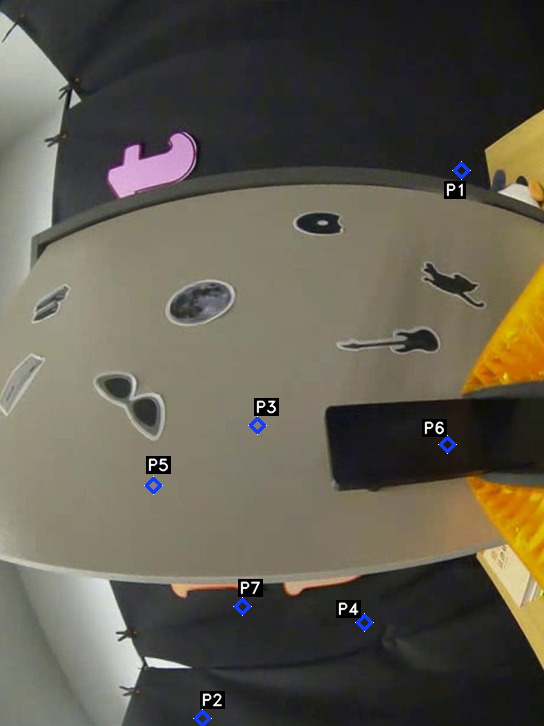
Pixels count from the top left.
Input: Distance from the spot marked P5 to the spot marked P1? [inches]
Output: Just about 45 inches.
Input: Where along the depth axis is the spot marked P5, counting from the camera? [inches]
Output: It's roughly 5 inches from the lens.
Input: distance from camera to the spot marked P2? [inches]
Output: Its depth is about 32 inches.
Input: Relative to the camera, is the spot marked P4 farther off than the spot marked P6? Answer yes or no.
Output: Yes.
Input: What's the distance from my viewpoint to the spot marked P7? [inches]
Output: Close to 39 inches.
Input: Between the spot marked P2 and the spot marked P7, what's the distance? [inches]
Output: The distance is about 17 inches.
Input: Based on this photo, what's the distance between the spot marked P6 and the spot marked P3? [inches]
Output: About 3 inches apart.
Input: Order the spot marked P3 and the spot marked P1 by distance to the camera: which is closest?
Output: The nearer one is the spot marked P3.
